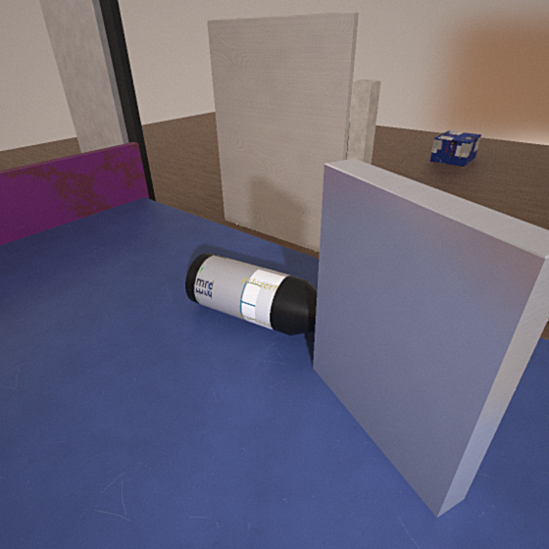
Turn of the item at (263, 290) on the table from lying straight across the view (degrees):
29
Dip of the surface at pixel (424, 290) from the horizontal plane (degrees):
90
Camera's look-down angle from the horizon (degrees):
32
